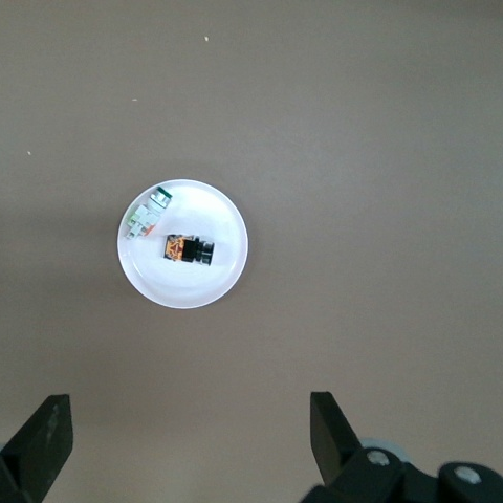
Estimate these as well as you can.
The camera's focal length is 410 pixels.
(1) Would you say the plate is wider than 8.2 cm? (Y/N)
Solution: Y.
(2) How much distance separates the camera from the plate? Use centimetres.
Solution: 58.1 cm.
